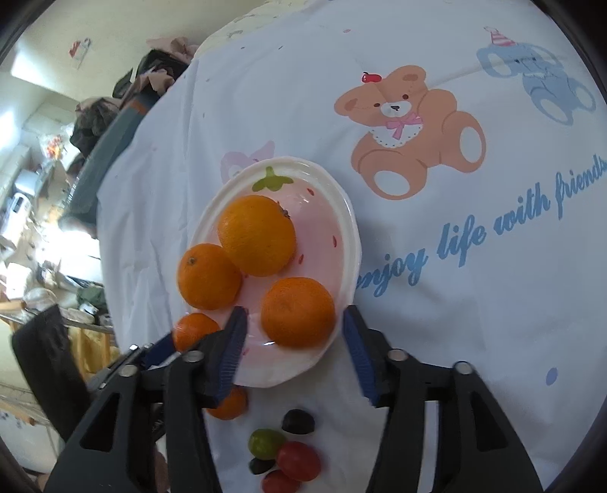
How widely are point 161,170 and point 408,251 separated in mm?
438

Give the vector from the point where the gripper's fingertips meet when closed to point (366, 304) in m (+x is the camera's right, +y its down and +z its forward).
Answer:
(0.044, -0.004, 0.010)

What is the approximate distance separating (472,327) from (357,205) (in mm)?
110

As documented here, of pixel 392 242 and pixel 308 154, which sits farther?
pixel 308 154

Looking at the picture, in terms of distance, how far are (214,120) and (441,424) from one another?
413 mm

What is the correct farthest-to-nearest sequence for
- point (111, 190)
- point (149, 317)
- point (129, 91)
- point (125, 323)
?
point (129, 91)
point (111, 190)
point (125, 323)
point (149, 317)

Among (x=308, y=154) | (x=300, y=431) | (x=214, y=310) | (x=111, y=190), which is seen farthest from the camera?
(x=111, y=190)

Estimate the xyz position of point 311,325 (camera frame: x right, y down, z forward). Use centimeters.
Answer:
(0.9, 3.8, 11.6)

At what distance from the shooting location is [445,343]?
0.337 feet

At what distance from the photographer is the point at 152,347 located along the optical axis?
0.167m

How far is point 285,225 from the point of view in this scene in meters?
0.172

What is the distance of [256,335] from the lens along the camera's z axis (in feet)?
0.613

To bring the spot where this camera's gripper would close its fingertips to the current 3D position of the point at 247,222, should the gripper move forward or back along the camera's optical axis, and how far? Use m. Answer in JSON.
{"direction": "forward", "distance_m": 0.032}

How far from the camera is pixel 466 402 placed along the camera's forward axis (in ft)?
0.149

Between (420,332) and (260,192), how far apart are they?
0.182m

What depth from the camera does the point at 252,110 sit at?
26.8cm

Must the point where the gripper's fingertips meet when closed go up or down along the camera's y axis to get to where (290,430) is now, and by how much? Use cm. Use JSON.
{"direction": "down", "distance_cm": 9.7}

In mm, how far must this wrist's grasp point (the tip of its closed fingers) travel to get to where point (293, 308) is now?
14

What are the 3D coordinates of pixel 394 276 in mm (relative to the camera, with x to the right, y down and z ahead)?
(60, 15, 132)

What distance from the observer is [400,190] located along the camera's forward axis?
139 millimetres

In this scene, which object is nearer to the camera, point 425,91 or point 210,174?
point 425,91

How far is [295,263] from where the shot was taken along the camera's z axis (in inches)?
7.45

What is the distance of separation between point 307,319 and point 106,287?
453 mm

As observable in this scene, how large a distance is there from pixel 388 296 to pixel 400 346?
0.103 feet

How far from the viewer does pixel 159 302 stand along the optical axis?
281mm

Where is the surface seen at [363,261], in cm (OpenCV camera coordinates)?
(4.4, 0.6, 14.7)

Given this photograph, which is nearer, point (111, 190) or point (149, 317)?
point (149, 317)
